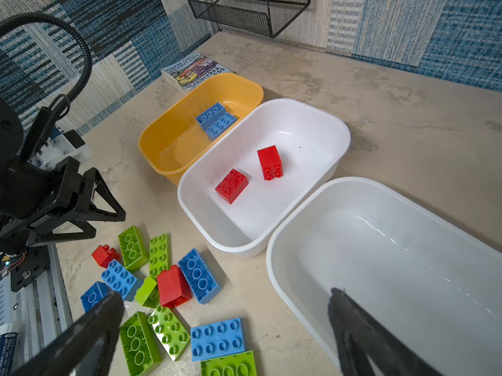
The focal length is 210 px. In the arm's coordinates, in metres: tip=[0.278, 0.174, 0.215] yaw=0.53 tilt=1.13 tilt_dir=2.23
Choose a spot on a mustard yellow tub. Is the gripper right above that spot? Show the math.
Mustard yellow tub: pixel (179, 143)
Where the gripper would land: (268, 335)
Offset right in the image ≈ -0.155 m
Offset up in the image ≈ 0.338 m
Image right, in the arm's axes = (cos(yaw), sin(yaw)) = (cos(0.53), sin(0.53)) = (0.863, 0.506)
Image up, in the arm's axes = (-sin(yaw), cos(yaw)) = (-0.506, 0.863)
Move = offset right × image right + offset up × image up = -0.155 × (0.863, 0.506) + 0.338 × (-0.506, 0.863) = (-0.305, 0.213) m
Goal = tip + move = (0.278, 0.174) + (-0.305, 0.213) = (-0.027, 0.387) m
Distance to move = √((-0.305)² + 0.213²) = 0.372 m
Lined up (within 0.02 m)? 0.372 ≥ 0.02, so no
